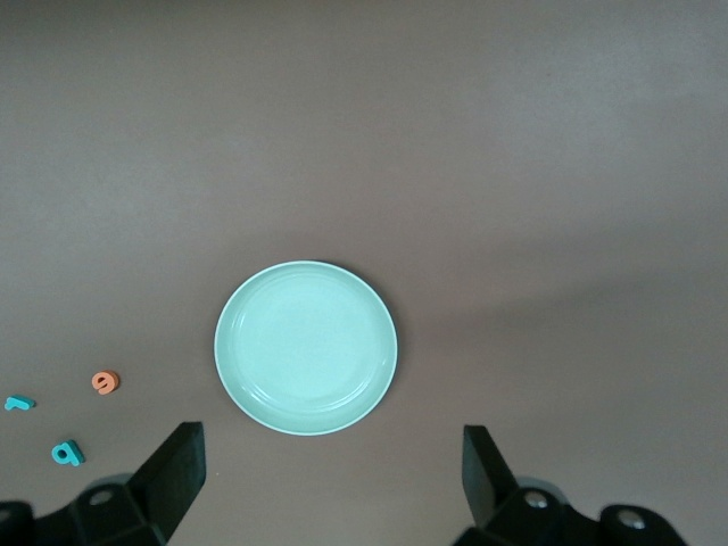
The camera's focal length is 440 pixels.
<question>Is the blue plate located at (307, 336) within a radius of 14 centimeters around the gripper fingertips? Return a boolean.</question>
<answer>false</answer>
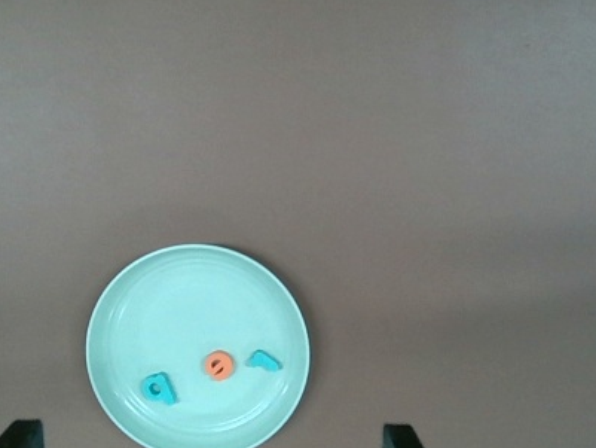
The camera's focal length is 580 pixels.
<question>Is the plate located at (190, 310) within a radius of 20 centimeters around the gripper fingertips? Return a boolean.</question>
<answer>false</answer>
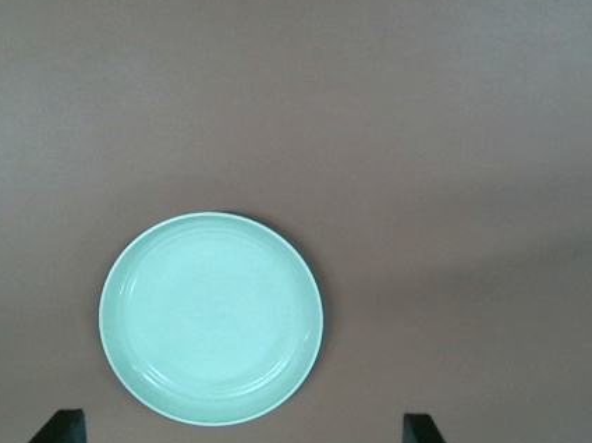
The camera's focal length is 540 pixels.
<question>Is the plate located at (212, 318) within a radius of 40 centimeters around the gripper fingertips? Return a boolean.</question>
<answer>true</answer>
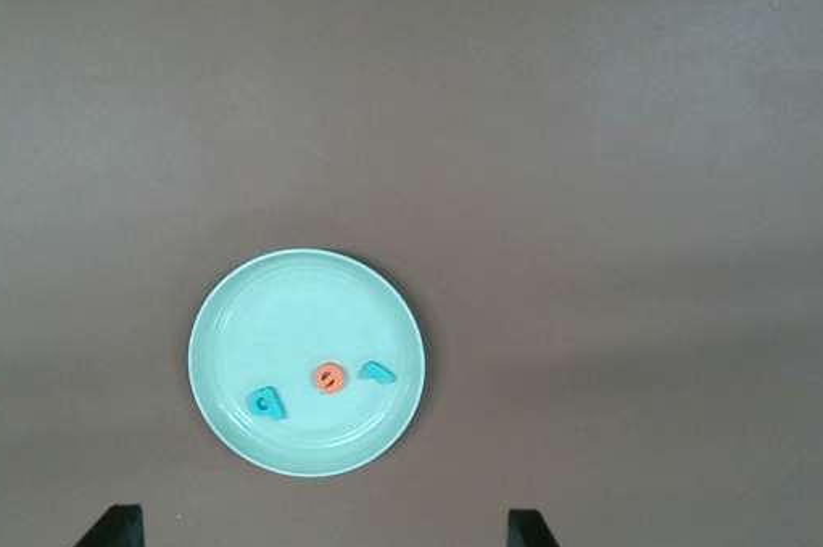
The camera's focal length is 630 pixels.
<question>Is the blue plate located at (306, 346) within a radius of 30 centimeters around the gripper fingertips? Return a boolean.</question>
<answer>false</answer>
